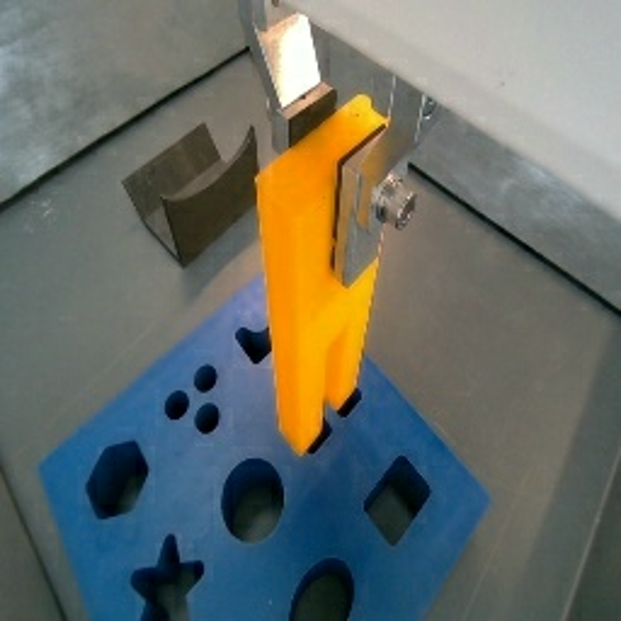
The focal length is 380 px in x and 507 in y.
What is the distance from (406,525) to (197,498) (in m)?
0.16

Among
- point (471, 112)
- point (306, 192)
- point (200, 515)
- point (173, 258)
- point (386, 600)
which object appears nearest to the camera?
point (471, 112)

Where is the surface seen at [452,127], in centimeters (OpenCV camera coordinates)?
(18.3, -17.1, 46.4)

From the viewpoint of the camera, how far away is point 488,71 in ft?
0.22

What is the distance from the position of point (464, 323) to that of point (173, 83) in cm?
49.1

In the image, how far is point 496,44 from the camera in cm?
6.4

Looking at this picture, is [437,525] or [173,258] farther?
[173,258]

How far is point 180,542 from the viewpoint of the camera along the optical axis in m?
0.25

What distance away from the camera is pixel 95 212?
0.46 metres

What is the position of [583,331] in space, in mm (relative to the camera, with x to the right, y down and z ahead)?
(281, 14, 378)

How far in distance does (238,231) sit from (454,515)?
0.31m

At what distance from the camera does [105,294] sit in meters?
0.41

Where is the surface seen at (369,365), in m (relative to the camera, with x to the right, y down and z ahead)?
(0.053, 0.031, 0.305)

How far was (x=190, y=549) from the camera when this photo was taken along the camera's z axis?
0.24m

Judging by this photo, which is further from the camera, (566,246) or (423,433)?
(566,246)

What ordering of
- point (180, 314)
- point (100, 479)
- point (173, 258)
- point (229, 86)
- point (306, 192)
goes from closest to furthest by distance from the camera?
1. point (306, 192)
2. point (100, 479)
3. point (180, 314)
4. point (173, 258)
5. point (229, 86)

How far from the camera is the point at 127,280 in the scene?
0.41 m

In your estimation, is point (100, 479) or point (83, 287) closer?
point (100, 479)

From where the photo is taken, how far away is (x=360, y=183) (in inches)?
4.22

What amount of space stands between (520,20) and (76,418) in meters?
0.39

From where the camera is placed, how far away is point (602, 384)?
350 mm

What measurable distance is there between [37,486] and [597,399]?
19.44 inches

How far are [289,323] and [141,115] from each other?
20.32 inches
